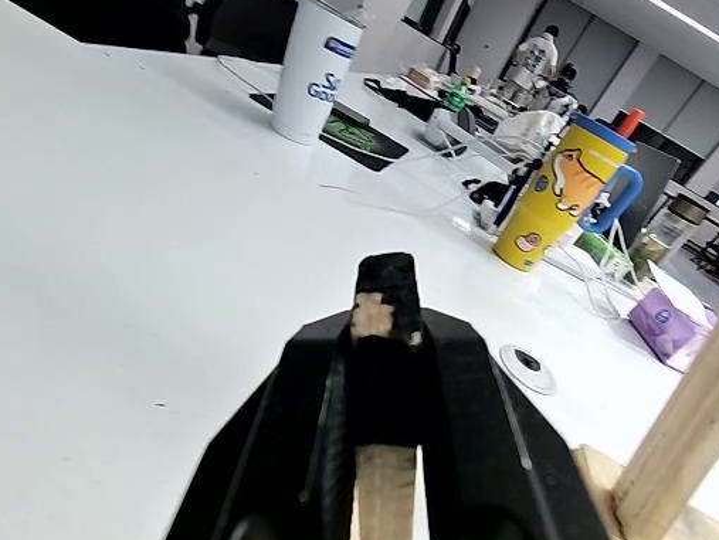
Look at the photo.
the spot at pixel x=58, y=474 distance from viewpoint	16cm
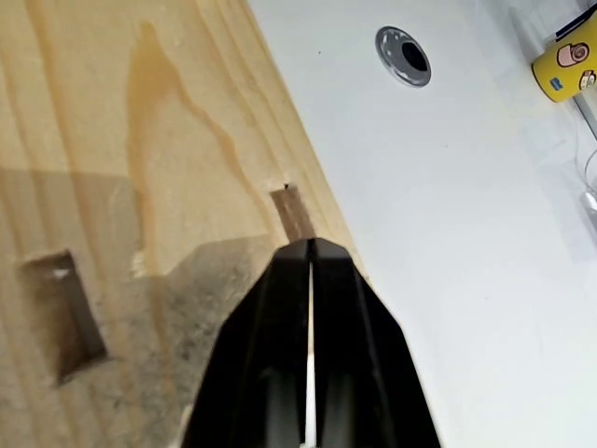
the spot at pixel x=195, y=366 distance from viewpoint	10cm
